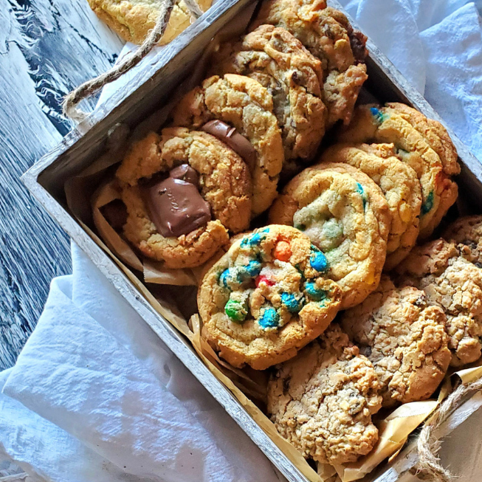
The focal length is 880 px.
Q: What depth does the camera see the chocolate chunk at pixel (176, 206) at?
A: About 50.5 cm
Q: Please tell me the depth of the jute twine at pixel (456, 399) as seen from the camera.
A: About 49.9 cm
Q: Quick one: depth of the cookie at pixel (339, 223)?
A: About 51.0 cm
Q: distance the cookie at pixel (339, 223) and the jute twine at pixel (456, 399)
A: About 12.1 cm
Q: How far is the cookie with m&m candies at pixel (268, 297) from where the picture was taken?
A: About 49.9 cm
